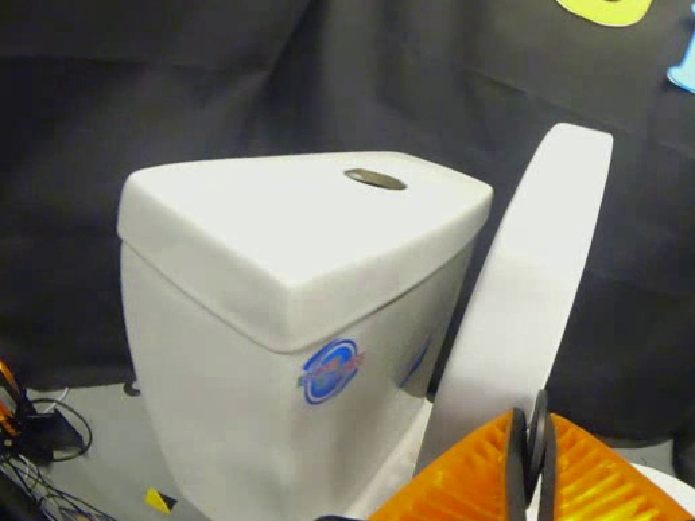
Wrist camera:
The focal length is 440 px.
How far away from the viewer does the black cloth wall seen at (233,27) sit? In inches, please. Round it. 35 inches
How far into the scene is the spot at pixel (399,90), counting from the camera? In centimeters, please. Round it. 97 centimeters
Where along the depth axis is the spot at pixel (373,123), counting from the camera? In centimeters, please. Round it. 101 centimeters
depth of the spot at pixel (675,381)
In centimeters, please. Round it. 96 centimeters
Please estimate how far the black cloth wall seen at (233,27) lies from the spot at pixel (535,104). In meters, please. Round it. 0.75 meters
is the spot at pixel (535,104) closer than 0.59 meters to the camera no
